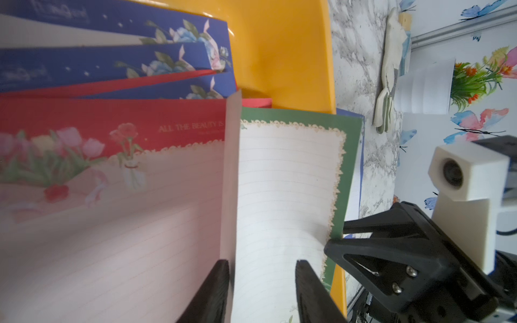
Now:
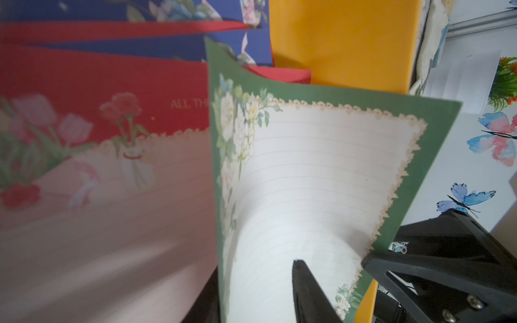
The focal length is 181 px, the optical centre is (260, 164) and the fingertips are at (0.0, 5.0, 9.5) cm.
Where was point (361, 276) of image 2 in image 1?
[326, 266]
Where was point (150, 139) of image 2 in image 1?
[143, 154]
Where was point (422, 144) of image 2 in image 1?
[346, 149]
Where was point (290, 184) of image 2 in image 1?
[259, 187]
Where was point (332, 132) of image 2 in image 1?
[286, 143]
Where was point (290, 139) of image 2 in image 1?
[255, 150]
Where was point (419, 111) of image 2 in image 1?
[340, 125]
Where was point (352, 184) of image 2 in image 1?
[307, 185]
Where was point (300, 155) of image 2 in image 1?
[264, 163]
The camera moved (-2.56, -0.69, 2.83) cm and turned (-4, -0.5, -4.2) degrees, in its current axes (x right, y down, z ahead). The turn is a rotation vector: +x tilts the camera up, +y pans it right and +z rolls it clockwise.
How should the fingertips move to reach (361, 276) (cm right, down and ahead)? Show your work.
Same point in image 1: (326, 266)
Lens distortion: small
With the camera's turn undone = (326, 266) rotated by (4, 0.5, 4.2) degrees = (318, 255)
Parallax in x = 318 - 361 = -43 px
Pixels from centre = 318 - 260 = 58 px
Depth = (focal length * move right - pixels from centre * move ahead) / parallax = (181 * (-2.56) - 58 * 2.83) / (-43) = (-463.36 - 164.14) / (-43) = -627.5 / (-43) = 14.6 cm
Right of the camera: about 8.1 cm
Down from the camera: about 8.4 cm
From the fingertips = (right, down, depth) - fingertips = (8.1, 8.4, 14.6) - (0.0, 5.0, 9.5) = (8.1, 3.4, 5.1) cm
Between the fingers? no
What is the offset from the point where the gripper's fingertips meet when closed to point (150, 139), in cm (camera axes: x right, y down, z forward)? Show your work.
Same point in image 1: (143, 154)
Lens distortion: small
With the camera's turn undone = (143, 154) rotated by (4, 0.5, 4.2) degrees = (146, 133)
Parallax in y = 133 - 139 = -6 px, too small to triangulate
Depth by eye: about 7.7 cm
Right of the camera = (x - centre x) * depth / focal length = (150 - 260) * 7.7 / 181 = -4.7 cm
Down from the camera = (y - centre y) * depth / focal length = (139 - 164) * 7.7 / 181 = -1.1 cm
From the fingertips = (right, down, depth) - fingertips = (-4.7, -1.1, 7.7) - (0.0, 5.0, 9.5) = (-4.7, -6.1, -1.8) cm
Between the fingers? no
